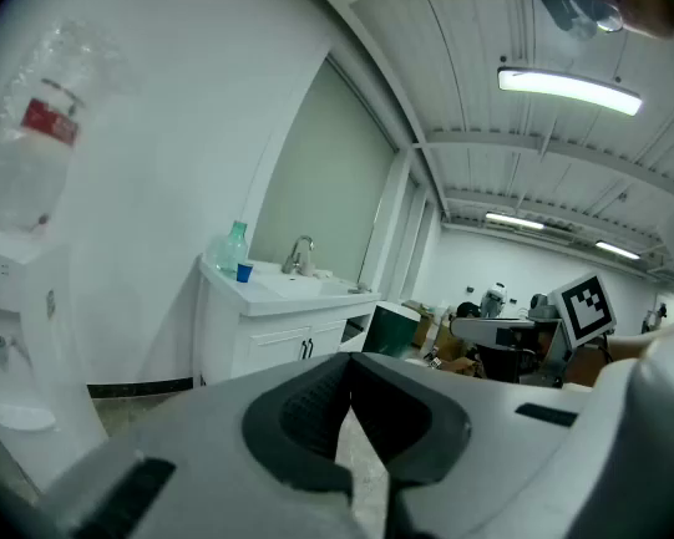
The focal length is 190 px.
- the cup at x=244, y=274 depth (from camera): 75.5 centimetres
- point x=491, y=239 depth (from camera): 383.8 centimetres
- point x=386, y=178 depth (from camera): 228.0 centimetres
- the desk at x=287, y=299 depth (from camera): 63.6 centimetres
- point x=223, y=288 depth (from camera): 61.0 centimetres
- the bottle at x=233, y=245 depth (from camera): 79.7 centimetres
